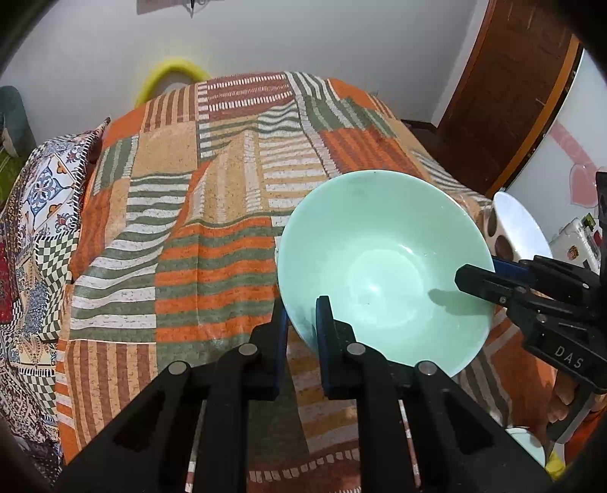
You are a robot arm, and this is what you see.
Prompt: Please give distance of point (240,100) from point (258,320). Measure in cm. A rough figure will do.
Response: ~42 centimeters

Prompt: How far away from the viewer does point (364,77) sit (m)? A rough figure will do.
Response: ~1.18 meters

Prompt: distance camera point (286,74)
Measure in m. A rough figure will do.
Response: ~0.43 meters

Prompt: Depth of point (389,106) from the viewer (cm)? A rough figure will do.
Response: ~147 centimeters

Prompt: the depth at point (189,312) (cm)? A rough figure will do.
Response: ~16 centimeters

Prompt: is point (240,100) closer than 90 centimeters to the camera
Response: yes

